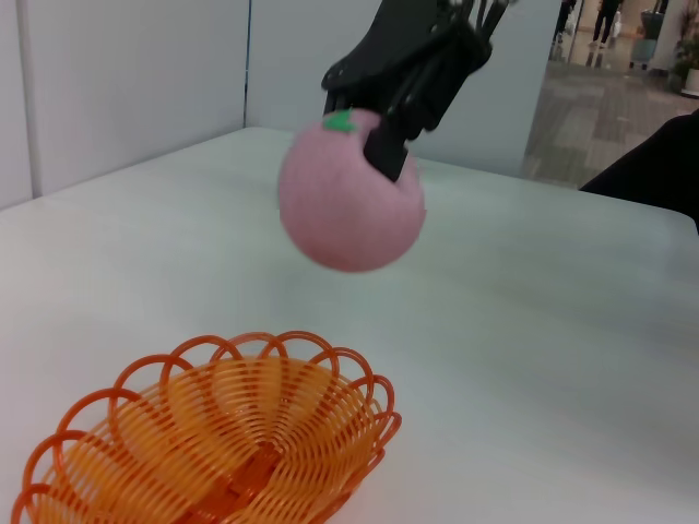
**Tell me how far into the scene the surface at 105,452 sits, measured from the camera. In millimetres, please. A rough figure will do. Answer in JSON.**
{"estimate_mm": 303}

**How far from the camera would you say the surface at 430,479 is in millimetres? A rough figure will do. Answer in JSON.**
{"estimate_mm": 333}

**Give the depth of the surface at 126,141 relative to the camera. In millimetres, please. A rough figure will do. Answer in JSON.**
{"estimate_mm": 716}

